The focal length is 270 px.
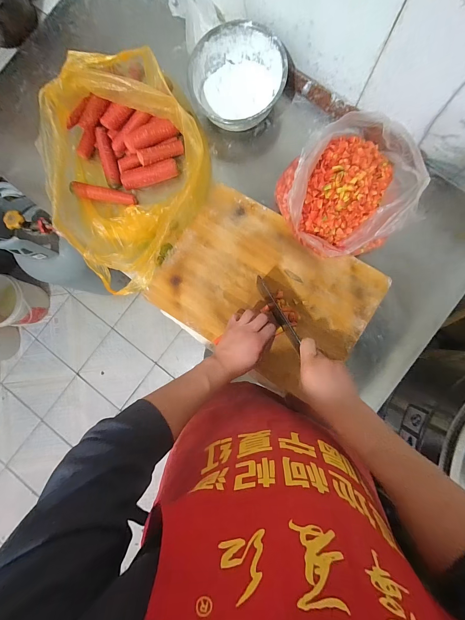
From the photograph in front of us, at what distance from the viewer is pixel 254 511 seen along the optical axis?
257 mm

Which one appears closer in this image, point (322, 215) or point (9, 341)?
point (322, 215)

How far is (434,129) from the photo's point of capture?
50.7cm

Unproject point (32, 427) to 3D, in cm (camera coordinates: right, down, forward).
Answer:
(-106.5, 62.5, 141.2)

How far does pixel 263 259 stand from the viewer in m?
0.576

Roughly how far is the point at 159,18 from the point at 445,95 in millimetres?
669

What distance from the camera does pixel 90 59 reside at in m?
0.479

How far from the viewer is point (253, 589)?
0.190 metres

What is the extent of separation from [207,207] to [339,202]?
10.88 inches

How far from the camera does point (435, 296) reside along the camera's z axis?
572 mm

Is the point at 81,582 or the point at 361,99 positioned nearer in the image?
the point at 81,582

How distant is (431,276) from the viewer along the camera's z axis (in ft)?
1.896

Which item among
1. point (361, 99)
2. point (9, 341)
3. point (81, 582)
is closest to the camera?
point (81, 582)

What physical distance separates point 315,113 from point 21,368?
1.737m

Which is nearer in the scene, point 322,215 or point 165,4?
point 322,215

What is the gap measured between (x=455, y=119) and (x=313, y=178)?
0.256 metres

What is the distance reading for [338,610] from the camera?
0.177 meters

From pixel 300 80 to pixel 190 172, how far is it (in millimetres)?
317

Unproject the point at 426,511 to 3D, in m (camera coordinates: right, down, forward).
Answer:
(0.217, 0.225, 0.297)

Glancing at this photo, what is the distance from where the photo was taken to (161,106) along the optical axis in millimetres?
510

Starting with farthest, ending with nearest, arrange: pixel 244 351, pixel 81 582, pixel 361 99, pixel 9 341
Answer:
1. pixel 9 341
2. pixel 361 99
3. pixel 244 351
4. pixel 81 582

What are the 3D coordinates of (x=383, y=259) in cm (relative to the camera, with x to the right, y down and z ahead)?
(33.5, -11.1, 58.9)

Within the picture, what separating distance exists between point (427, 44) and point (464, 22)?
1.97 inches
